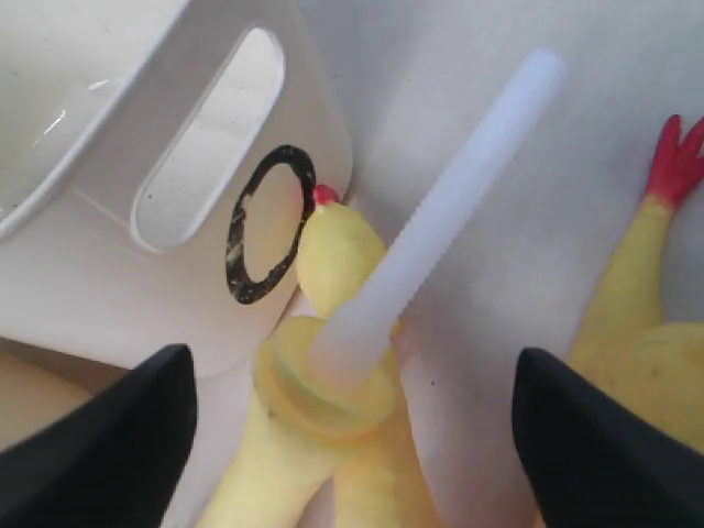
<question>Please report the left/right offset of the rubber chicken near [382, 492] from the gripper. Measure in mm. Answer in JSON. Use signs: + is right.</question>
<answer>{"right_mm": 7}</answer>
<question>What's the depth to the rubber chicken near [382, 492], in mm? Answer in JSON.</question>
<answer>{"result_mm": 144}</answer>
